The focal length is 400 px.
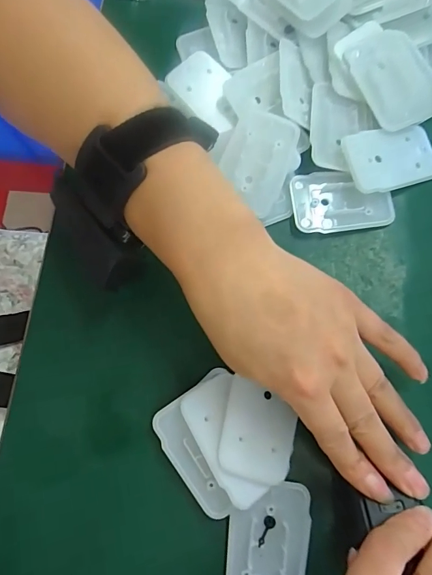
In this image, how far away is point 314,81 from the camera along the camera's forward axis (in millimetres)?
289

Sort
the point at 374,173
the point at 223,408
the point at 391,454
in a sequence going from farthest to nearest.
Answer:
the point at 374,173 > the point at 223,408 > the point at 391,454

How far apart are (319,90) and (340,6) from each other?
61mm

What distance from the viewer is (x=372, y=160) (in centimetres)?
27.2

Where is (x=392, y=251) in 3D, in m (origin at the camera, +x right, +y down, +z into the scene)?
(0.119, -0.025, 0.272)

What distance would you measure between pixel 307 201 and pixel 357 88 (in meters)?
0.086

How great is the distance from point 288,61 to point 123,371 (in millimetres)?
245

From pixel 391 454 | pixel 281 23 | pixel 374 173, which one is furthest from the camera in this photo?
pixel 281 23

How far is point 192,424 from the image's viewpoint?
234mm

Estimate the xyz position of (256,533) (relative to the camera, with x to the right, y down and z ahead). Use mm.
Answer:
(23, 142, 231)

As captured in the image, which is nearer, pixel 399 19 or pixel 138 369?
pixel 138 369

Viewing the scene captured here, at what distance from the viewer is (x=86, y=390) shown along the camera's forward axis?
0.848 ft

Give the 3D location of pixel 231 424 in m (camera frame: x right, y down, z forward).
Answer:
(0.009, 0.079, 0.231)

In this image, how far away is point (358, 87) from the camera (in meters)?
0.280

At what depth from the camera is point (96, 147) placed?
0.191 meters

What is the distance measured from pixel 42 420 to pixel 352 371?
19.1 centimetres

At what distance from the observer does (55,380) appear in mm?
258

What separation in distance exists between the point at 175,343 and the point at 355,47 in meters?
0.237

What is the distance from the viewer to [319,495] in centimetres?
24.8

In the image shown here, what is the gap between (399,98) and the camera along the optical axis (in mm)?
278

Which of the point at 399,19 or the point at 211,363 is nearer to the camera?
the point at 211,363

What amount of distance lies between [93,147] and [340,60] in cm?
19.4

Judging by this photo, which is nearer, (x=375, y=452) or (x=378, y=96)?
(x=375, y=452)
